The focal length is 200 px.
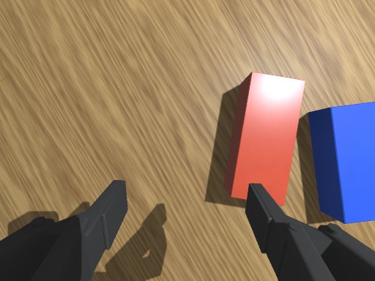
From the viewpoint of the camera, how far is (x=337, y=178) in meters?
0.198

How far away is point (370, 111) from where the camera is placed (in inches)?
7.67

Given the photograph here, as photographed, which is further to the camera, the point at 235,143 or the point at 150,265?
the point at 150,265

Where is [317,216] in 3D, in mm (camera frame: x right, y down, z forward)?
(155, 91, 234)

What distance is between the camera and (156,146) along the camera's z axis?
0.234 m

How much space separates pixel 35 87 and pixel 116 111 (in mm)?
101

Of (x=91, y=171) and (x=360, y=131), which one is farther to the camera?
(x=91, y=171)

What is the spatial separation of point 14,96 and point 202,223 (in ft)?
0.890

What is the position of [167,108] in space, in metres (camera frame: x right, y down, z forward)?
(-0.024, -0.038, 0.234)

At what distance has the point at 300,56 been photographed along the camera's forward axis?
233 mm

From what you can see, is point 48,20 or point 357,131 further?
point 48,20

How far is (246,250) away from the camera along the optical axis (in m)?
0.234

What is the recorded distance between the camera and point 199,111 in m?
0.234

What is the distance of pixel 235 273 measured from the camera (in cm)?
23.4

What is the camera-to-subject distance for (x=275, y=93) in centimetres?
19.0

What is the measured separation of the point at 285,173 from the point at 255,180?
29mm

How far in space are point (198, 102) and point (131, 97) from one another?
81 millimetres

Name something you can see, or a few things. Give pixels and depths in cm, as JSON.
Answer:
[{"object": "box", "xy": [345, 161], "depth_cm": 19.5}, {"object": "block", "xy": [263, 134], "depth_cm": 19.1}]
